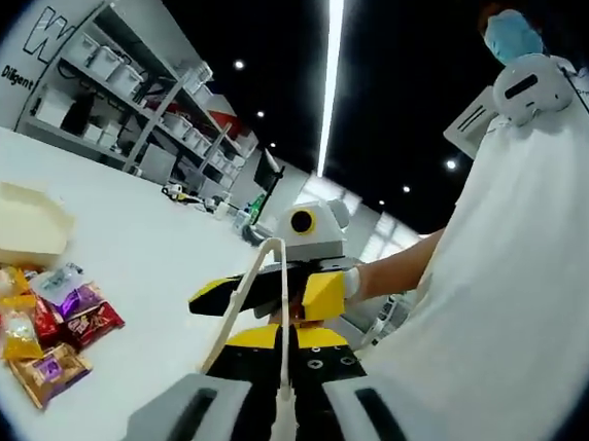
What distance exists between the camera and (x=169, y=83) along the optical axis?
2056 millimetres

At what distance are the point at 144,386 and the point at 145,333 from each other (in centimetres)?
8.2

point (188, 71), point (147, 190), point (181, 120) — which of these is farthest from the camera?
point (181, 120)

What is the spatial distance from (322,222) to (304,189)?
6.076 m

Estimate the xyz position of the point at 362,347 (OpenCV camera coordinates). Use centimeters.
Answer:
(47.4, 86.1, 124.8)

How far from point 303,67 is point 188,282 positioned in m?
3.285

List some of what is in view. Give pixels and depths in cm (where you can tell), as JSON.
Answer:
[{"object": "white table", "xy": [160, 250], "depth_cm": 43.9}, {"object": "beige hexagonal container", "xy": [21, 224]}, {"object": "white coat", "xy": [510, 291]}]

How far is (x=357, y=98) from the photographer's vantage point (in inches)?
108.31

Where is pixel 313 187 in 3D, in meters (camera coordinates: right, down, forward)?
(0.550, -0.951, 6.240)

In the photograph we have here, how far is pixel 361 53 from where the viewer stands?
6.230ft

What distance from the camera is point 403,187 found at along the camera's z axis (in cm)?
452.9

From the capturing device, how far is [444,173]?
10.303 feet

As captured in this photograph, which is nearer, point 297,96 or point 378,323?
point 378,323

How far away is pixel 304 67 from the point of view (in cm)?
262.2

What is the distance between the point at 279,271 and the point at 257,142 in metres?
5.695

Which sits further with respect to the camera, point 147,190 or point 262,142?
point 262,142

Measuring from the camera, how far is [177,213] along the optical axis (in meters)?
0.891

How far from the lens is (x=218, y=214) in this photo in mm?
1477
